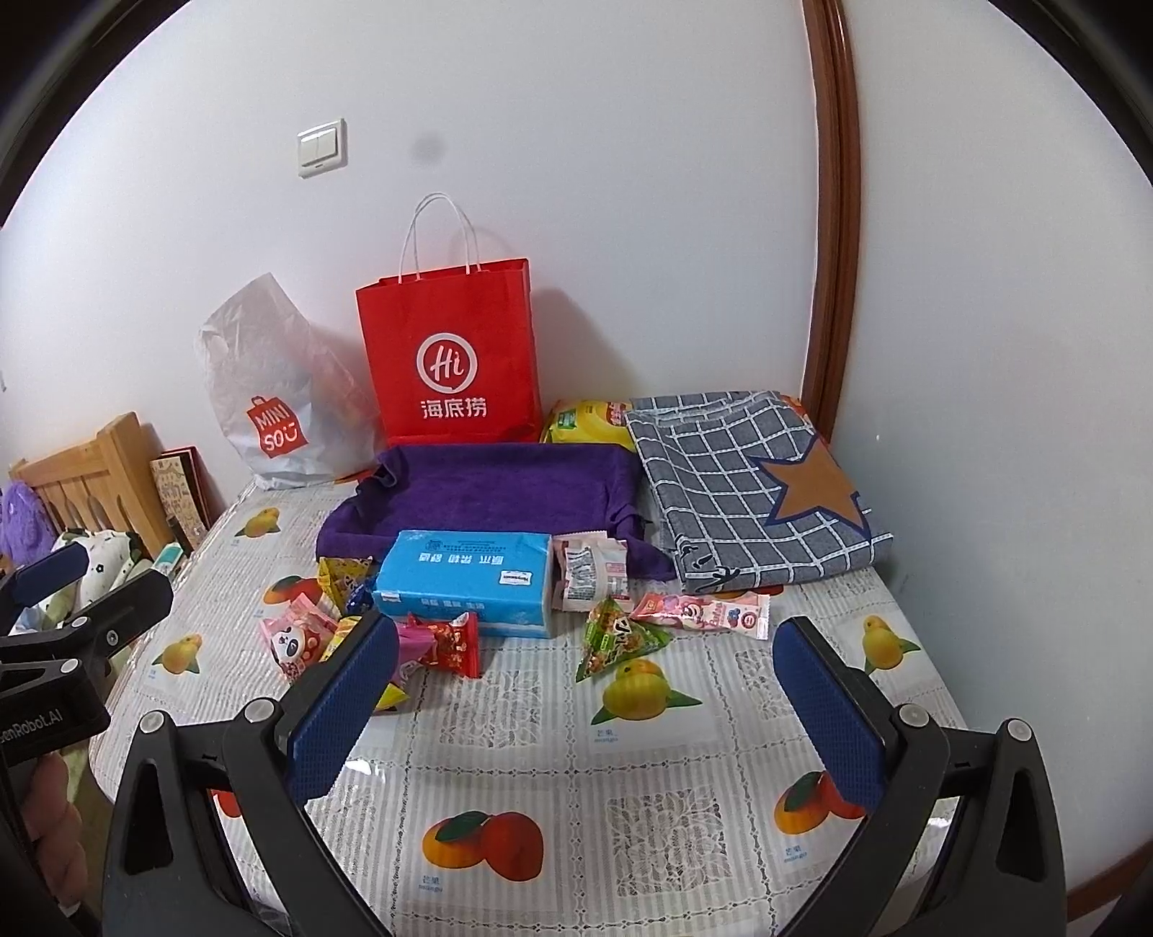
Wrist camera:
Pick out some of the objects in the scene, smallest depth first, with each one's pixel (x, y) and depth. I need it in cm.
1. pink snack packet: [298, 638]; 29.6 cm
2. green snack packet: [612, 638]; 32.9 cm
3. red candy packet: [456, 649]; 33.6 cm
4. pink snack packet: [748, 613]; 35.0 cm
5. blue box: [505, 578]; 35.8 cm
6. yellow snack bag: [336, 577]; 36.7 cm
7. pink snack packet: [592, 564]; 39.3 cm
8. white plastic bag: [279, 393]; 48.2 cm
9. red paper bag: [279, 432]; 52.6 cm
10. red paper bag: [451, 352]; 53.2 cm
11. purple towel: [548, 489]; 55.8 cm
12. gray checkered cloth: [697, 453]; 57.6 cm
13. yellow snack bag: [586, 421]; 62.5 cm

